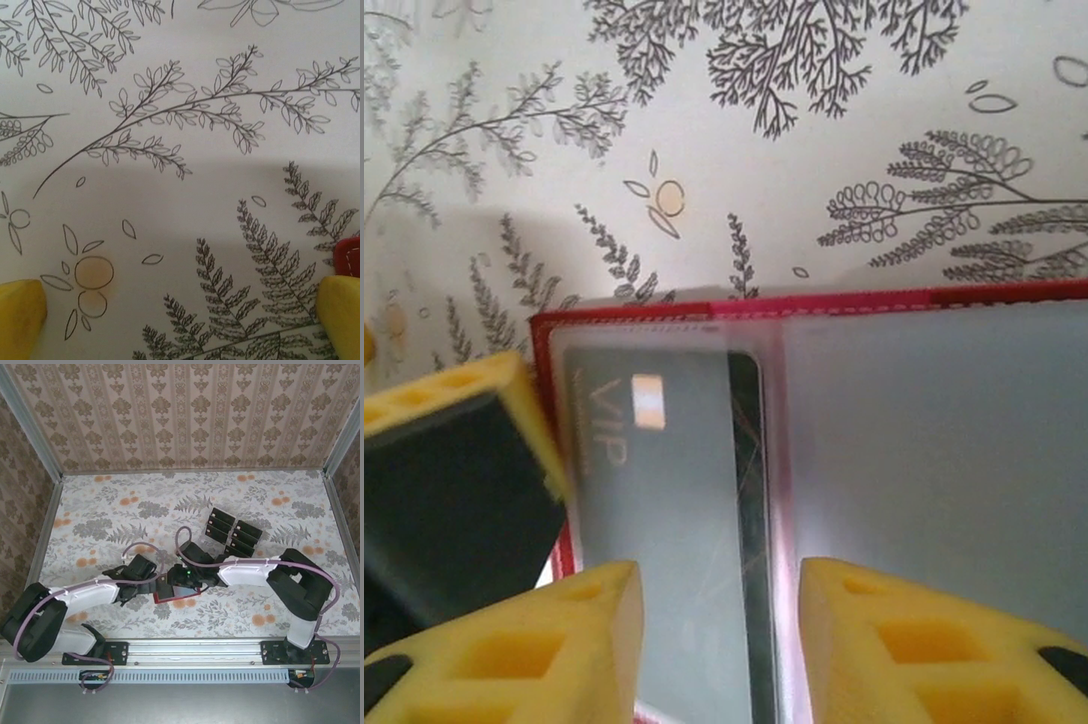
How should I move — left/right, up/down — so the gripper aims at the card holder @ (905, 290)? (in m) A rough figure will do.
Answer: 0.03 meters to the right, then 0.04 meters up
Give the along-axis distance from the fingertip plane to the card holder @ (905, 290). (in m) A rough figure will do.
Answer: 0.02 meters
